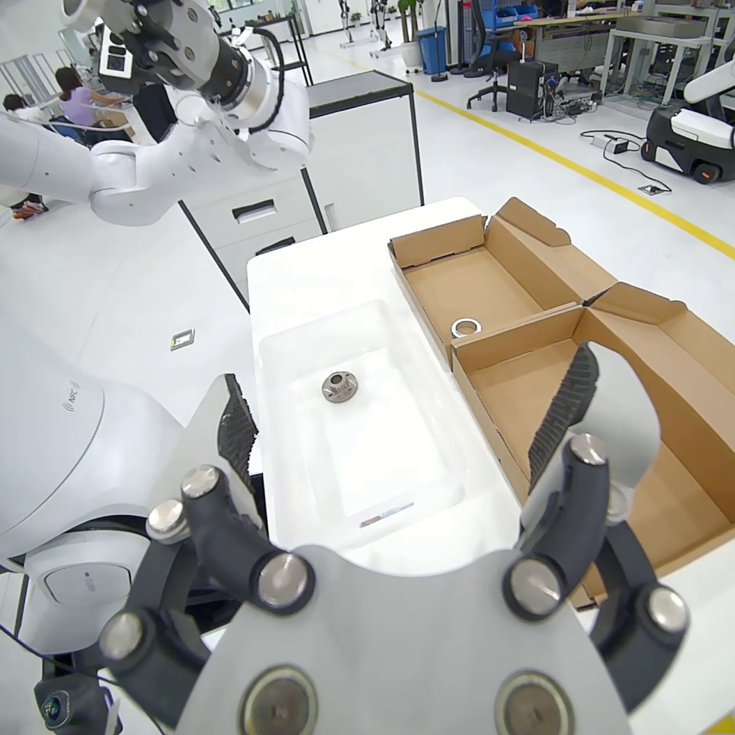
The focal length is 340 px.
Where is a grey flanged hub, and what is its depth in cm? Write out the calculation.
Location: (338, 386)
Edges: (327, 400), (352, 374)
Size in the image = sqrt((352 - 327)**2 + (400 - 374)**2) = 36 px
True size ~ 5.4 cm
Depth = focal length * true size / size in the image = 340 * 5.4 / 36 = 51.0 cm
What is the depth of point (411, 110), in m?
0.983
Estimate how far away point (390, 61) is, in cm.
467.9
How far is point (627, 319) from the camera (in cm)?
53.4
